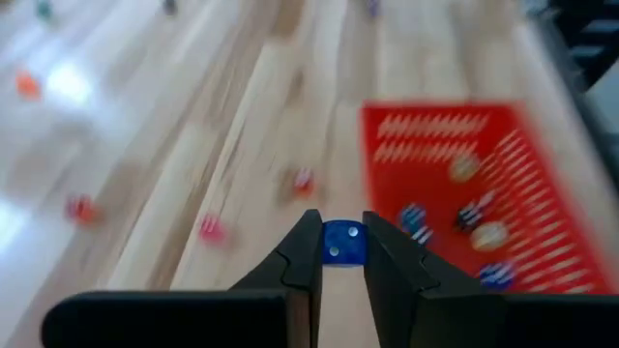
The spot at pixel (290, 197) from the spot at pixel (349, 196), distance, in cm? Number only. 4.6
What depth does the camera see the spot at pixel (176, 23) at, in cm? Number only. 40.2
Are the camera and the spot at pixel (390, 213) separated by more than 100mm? yes
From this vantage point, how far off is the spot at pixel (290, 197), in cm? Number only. 24.7
